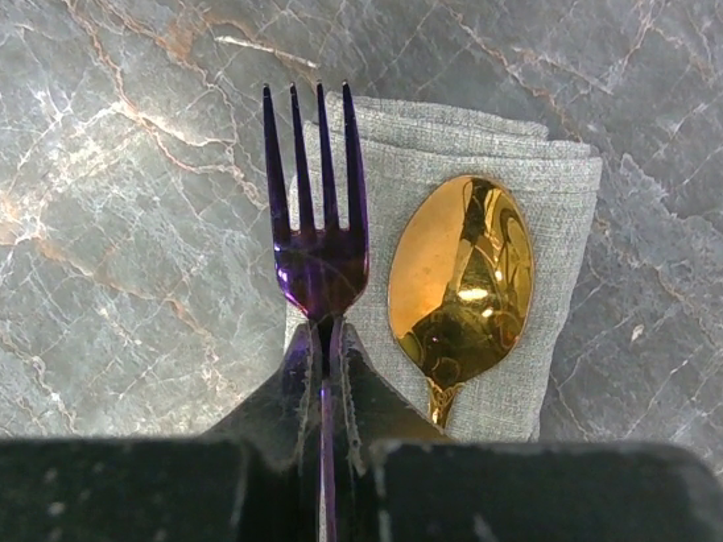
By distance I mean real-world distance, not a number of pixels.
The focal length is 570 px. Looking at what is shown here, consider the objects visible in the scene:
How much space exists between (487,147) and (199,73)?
0.095 metres

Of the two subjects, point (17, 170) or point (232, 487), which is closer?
point (232, 487)

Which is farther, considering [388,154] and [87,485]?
[388,154]

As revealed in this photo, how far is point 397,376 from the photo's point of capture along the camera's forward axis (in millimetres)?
184

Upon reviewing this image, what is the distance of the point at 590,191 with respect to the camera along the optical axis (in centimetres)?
18.1

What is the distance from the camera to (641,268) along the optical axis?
197 mm

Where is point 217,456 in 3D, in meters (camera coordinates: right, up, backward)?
(-0.009, -0.011, -0.034)

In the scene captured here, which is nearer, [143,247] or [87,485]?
[87,485]

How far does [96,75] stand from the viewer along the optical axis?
0.180 metres

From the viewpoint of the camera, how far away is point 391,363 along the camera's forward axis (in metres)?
0.183

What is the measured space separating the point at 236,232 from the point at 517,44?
0.110 m

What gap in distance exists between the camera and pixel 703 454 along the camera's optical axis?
20.6 cm

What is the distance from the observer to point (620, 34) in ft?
0.615

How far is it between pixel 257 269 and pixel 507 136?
0.092 meters

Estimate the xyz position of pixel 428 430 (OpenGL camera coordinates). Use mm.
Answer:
(9, -23, -81)

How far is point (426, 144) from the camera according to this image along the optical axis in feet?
0.592

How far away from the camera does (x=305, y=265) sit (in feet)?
0.460

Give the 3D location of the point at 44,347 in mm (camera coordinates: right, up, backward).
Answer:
(-109, -26, -190)

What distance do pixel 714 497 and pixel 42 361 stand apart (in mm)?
204

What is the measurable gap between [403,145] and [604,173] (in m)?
0.069

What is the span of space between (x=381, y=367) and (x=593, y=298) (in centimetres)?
7.7
